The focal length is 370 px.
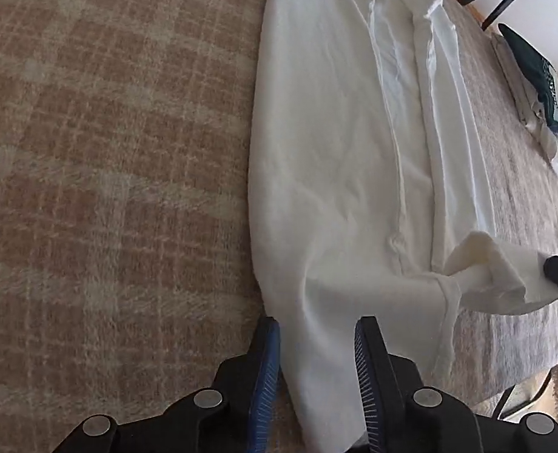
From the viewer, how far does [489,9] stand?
0.575 metres

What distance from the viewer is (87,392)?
0.105 metres

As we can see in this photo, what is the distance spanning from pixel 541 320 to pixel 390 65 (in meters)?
0.309

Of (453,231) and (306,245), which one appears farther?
(453,231)

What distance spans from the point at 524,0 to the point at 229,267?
31.13 inches

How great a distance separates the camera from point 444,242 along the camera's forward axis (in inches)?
8.68

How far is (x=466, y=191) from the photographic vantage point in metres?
0.262

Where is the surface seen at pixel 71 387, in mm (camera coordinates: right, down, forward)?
(-71, 52, 102)

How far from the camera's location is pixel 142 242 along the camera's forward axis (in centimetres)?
13.0

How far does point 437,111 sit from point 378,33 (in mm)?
80

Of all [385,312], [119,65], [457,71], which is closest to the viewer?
[119,65]

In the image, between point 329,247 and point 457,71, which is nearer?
point 329,247

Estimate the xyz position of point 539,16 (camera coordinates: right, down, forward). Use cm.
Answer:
(53.7, -45.6, 55.4)

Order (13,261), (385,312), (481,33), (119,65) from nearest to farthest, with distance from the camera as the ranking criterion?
(13,261) < (119,65) < (385,312) < (481,33)

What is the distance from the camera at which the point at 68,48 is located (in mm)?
129

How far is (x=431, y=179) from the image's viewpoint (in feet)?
0.784

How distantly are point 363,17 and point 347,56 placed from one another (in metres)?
0.060

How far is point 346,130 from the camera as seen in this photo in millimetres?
199

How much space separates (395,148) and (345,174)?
0.053 meters

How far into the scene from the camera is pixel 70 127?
0.124 meters

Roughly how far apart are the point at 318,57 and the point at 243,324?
0.509 ft

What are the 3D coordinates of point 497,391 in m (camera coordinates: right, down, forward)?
(0.172, 0.134, 0.241)

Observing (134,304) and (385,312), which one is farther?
(385,312)
